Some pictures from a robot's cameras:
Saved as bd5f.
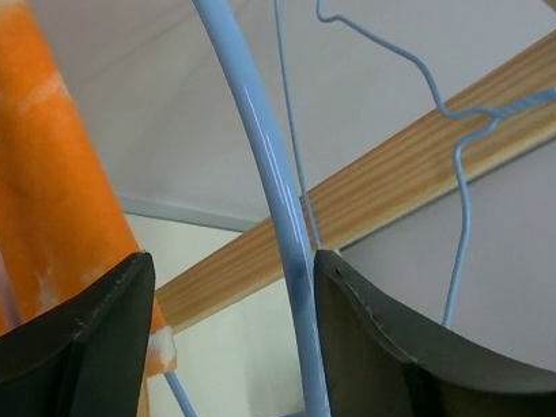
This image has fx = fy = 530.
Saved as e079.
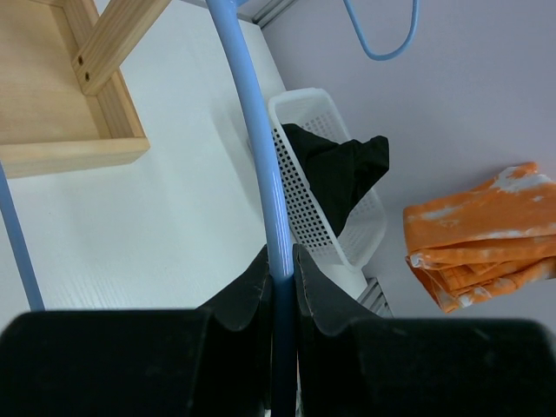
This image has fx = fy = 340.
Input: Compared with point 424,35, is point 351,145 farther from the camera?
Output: No.
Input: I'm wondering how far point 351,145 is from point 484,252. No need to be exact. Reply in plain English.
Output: 26 centimetres
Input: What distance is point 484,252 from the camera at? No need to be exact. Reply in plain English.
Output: It's roughly 50 centimetres from the lens.
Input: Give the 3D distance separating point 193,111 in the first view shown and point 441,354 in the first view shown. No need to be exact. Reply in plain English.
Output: Roughly 55 centimetres in a straight line.
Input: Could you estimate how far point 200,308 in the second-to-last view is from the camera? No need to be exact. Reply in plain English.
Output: Looks like 47 centimetres.
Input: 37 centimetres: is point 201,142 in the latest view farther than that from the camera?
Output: Yes.
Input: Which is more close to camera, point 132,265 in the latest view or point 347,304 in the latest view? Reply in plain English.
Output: Point 347,304 in the latest view sits closer.
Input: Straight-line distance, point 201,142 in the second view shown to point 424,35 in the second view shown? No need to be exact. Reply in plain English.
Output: Straight line: 51 centimetres.
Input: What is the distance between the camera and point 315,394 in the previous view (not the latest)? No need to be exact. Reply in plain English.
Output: 15 centimetres, roughly.
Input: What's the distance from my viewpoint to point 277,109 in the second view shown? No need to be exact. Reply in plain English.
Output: 62 centimetres.
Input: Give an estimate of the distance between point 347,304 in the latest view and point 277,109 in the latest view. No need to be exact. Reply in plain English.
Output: Straight line: 58 centimetres.
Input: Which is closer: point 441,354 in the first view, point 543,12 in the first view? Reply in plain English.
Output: That's point 441,354 in the first view.
